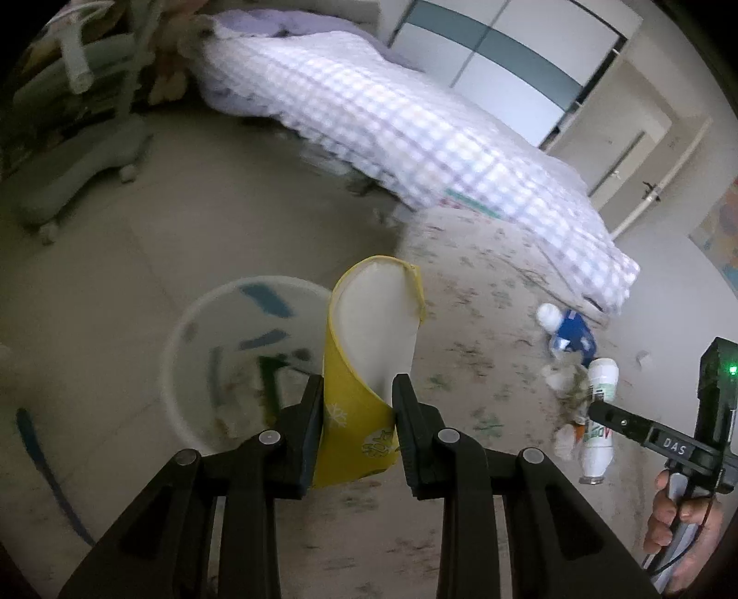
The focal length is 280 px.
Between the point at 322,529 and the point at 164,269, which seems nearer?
the point at 322,529

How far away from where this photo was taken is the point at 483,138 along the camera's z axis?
18.91 inches

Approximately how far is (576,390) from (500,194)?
371mm

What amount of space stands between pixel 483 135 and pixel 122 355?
2.867 ft

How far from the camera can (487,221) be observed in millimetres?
434

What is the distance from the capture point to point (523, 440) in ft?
0.833

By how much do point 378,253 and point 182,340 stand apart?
2.166 feet

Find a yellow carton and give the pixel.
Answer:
[364,369]

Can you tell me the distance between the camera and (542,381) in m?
0.317

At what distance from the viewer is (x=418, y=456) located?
0.071 m

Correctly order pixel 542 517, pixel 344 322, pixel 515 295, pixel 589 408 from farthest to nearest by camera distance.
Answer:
pixel 515 295 → pixel 589 408 → pixel 344 322 → pixel 542 517

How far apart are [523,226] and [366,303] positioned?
44.2 centimetres

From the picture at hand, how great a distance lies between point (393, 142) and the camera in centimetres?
50.6

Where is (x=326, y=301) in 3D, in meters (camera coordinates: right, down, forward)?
(-0.033, -0.009, 0.267)

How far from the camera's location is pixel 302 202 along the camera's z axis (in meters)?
0.802

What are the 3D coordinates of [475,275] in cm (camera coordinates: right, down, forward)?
(16.0, -5.0, 37.2)

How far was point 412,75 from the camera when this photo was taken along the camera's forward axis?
0.952 metres
